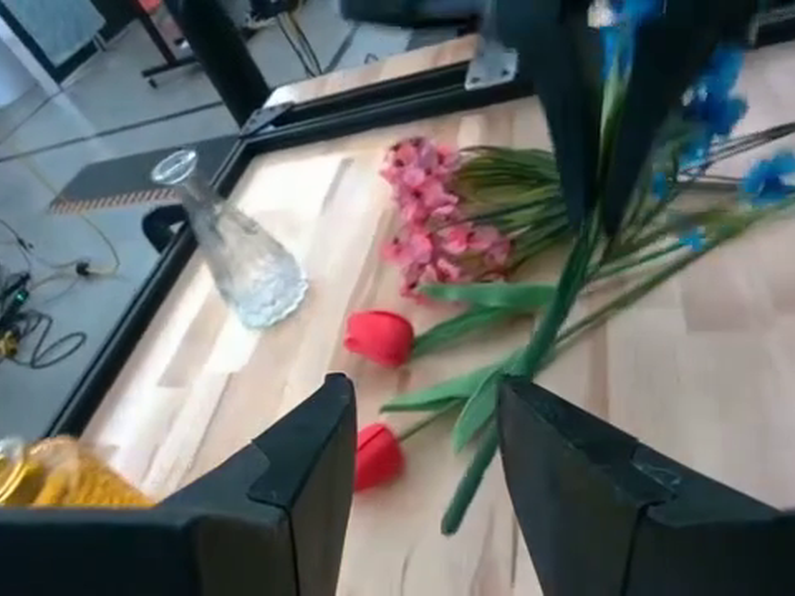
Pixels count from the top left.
Laterally, the red flower seen at (380, 331) lies away from the gripper tips by 0.4 inches left.
Measured at the fingertips, my distance to the yellow vase is 11.3 inches.
Projected onto the approach axis, the distance from the fingertips to the red flower seen at (380, 331) comes to 9.0 inches.
